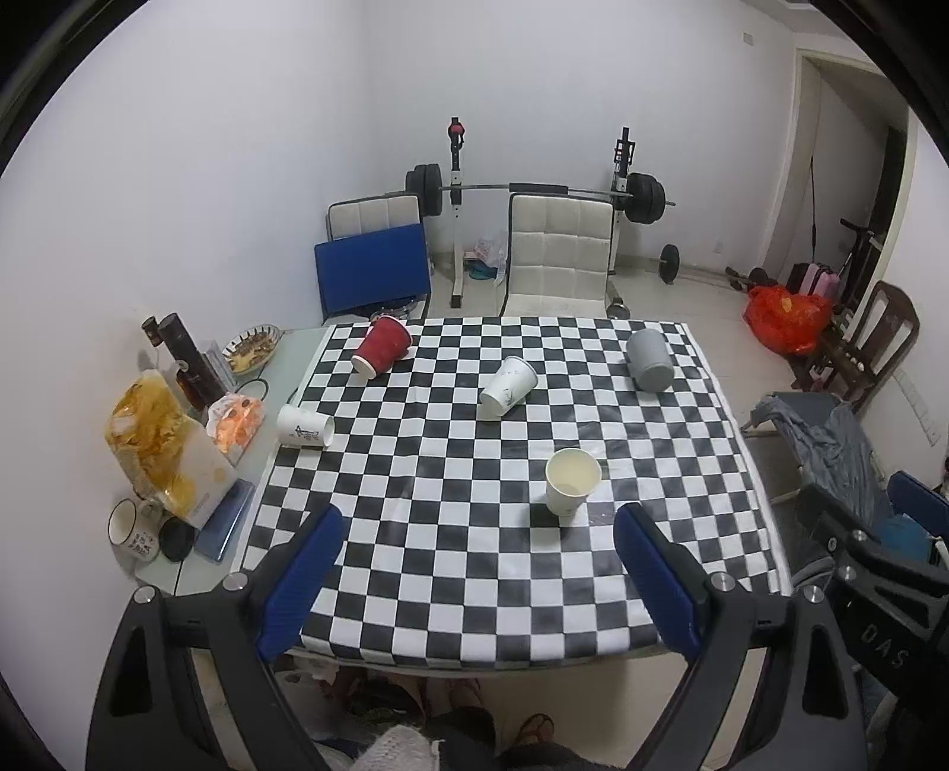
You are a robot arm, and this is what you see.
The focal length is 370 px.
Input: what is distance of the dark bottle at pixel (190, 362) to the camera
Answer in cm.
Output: Its depth is about 53.3 centimetres.
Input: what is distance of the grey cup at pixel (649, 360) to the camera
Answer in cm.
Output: Its depth is about 62.5 centimetres.
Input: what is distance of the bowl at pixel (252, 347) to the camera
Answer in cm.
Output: Its depth is about 78.8 centimetres.
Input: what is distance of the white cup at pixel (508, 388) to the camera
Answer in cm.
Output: Its depth is about 60.8 centimetres.
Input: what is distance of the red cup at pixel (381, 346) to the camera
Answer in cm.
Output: Its depth is about 68.8 centimetres.
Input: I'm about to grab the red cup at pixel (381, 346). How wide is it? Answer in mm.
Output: I'd estimate 83 millimetres.
